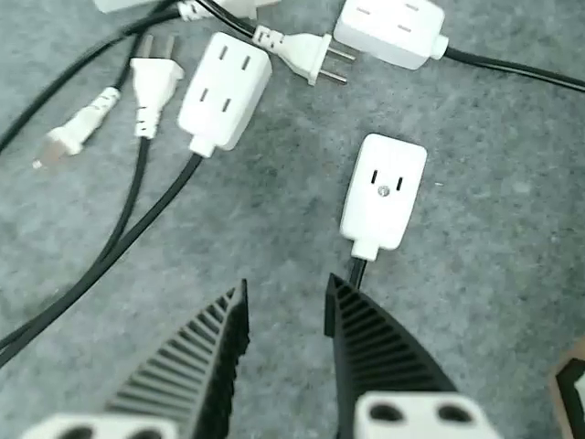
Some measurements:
1. what is distance of the spot at [388, 172] to the camera
191mm
2. What distance is there between the white outlet socket at pixel [384, 189] and the spot at [290, 178]?
44mm
3. Looking at this photo, what's the depth of the spot at [446, 245]?
202mm
